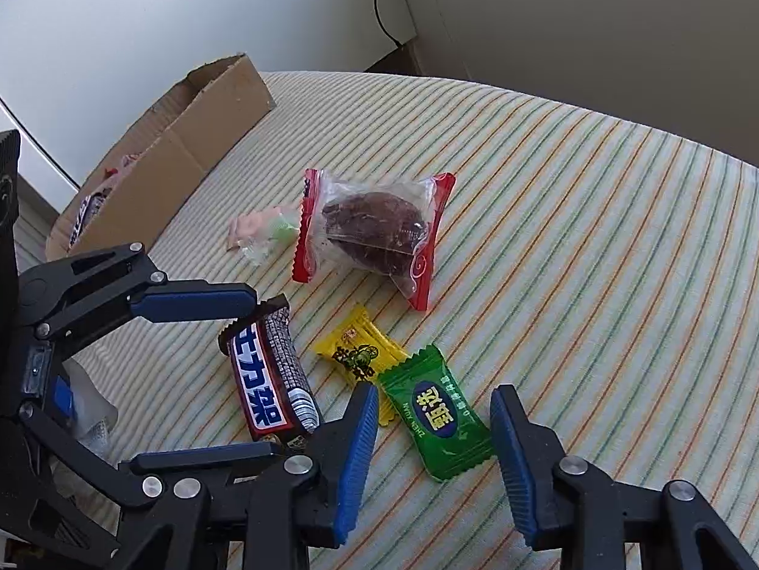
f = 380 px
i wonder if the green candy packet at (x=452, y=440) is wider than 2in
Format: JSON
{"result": false}
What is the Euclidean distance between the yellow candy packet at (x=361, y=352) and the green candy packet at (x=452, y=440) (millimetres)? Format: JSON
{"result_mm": 49}
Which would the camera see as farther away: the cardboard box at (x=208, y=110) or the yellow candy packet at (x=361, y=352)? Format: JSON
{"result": "cardboard box"}
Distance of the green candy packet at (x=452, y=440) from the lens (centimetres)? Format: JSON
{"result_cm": 12.2}
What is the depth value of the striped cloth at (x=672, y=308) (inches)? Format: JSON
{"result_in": 4.9}
